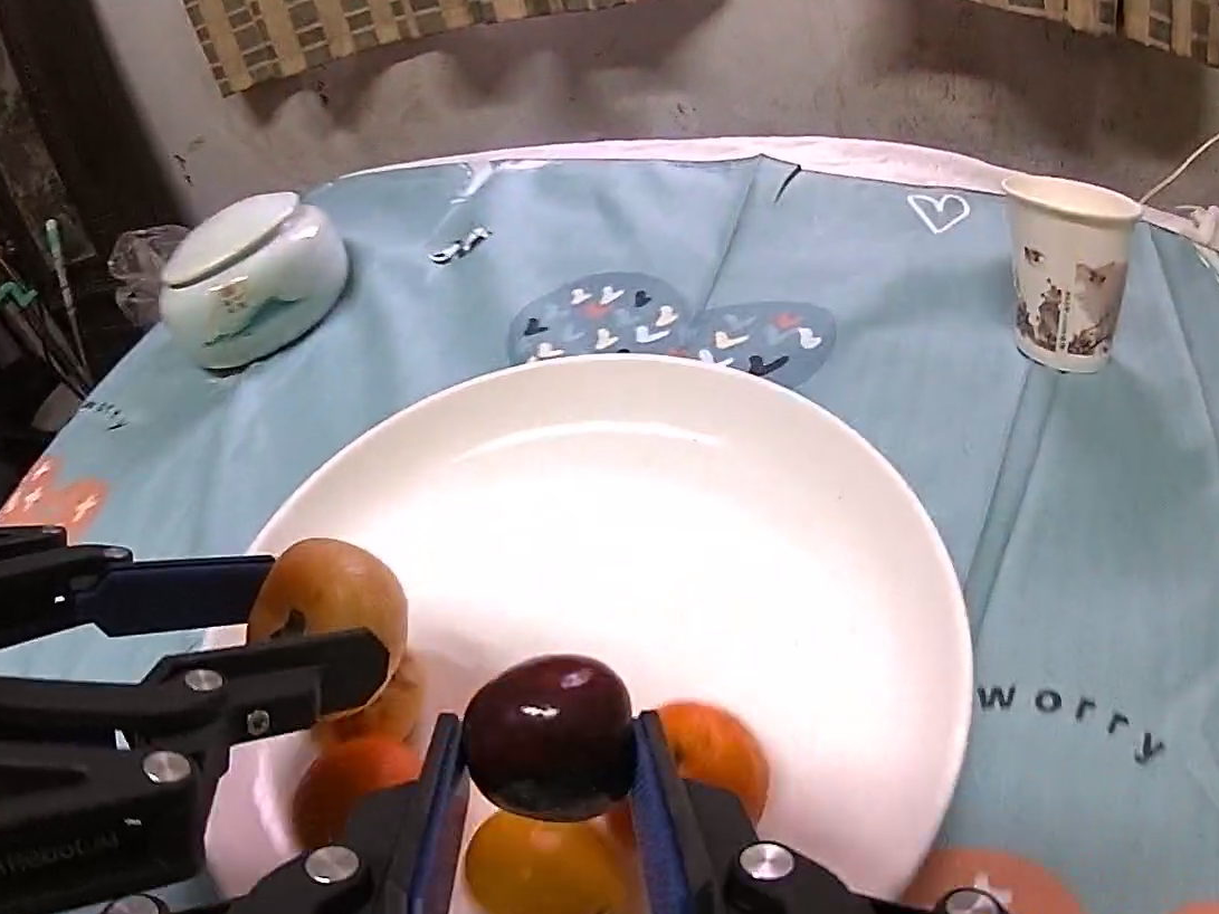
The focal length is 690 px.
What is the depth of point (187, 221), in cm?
134.0
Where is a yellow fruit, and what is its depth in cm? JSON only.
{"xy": [545, 882], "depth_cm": 15.1}
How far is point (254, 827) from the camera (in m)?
0.196
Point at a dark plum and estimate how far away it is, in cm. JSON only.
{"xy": [545, 735], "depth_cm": 10.4}
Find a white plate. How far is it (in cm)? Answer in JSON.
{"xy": [687, 523], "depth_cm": 24.6}
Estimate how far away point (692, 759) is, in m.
0.160
